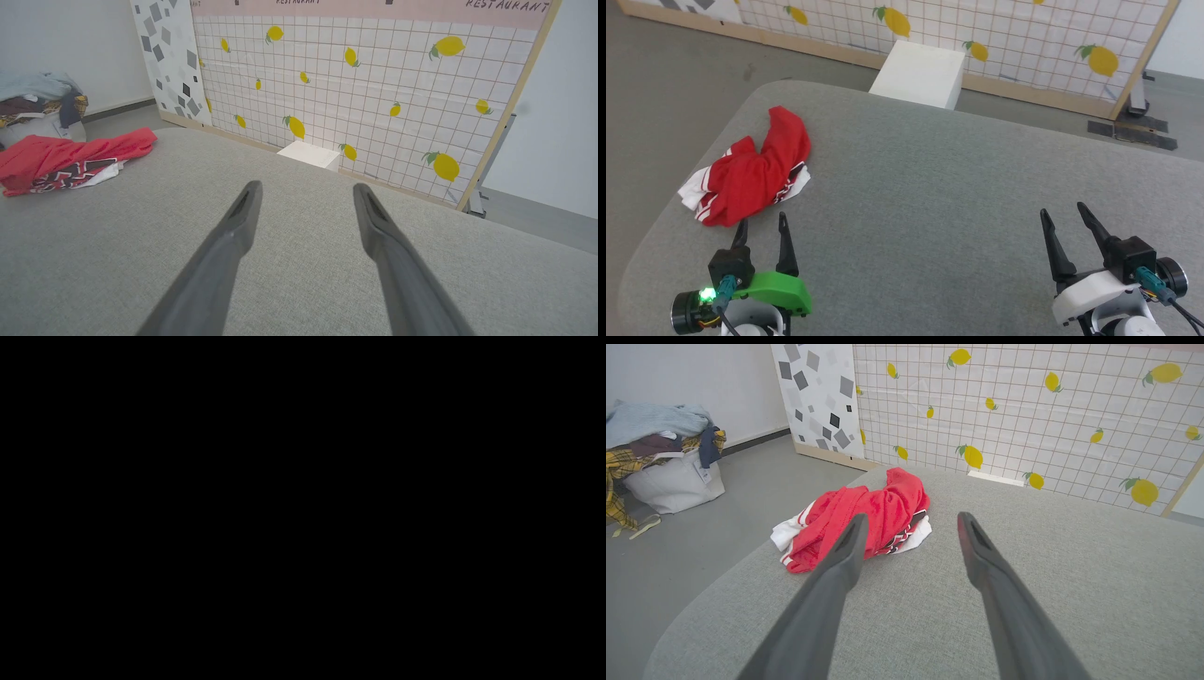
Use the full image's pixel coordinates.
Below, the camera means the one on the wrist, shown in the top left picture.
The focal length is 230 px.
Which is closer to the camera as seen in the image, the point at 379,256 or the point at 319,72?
the point at 379,256

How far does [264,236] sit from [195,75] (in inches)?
48.03

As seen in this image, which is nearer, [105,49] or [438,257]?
[438,257]

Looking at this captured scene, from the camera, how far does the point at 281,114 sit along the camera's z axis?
1.052m

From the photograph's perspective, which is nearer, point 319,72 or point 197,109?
point 319,72

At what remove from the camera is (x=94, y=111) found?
1603 millimetres

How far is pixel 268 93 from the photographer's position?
1.038 m

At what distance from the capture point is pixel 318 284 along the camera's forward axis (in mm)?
232

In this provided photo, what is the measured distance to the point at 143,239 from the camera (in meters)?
0.273

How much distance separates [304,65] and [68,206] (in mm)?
804

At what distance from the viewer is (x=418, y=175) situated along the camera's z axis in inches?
33.13

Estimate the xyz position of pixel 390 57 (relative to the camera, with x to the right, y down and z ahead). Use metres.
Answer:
(0.288, -0.343, 0.726)

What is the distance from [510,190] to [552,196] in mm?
127

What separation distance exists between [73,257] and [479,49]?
3.034 feet

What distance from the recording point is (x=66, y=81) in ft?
3.679

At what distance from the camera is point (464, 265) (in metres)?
0.259

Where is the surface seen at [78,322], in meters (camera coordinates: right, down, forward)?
(-0.200, 0.142, 0.194)
